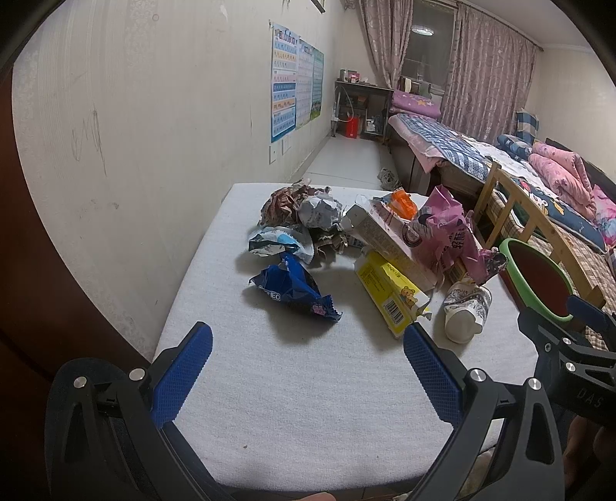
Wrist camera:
Do you think point <353, 165> or point <213, 300> is closer to the camera? -> point <213, 300>
Between point <276, 278> and point <381, 369>, which is further from where the shot was taken? -> point <276, 278>
Tell which is farther away: point <305, 103> or point <379, 457>. -> point <305, 103>
Point <352, 138> — depth (inches)? Leave out the unit. -> 102.0
In the actual world, point <305, 103> is how far from point <352, 138> (inches)? Leave out the unit. -> 57.8
Checking: how far is point <353, 165> from point <276, 278> (inches)? Leave out the unit. -> 72.3
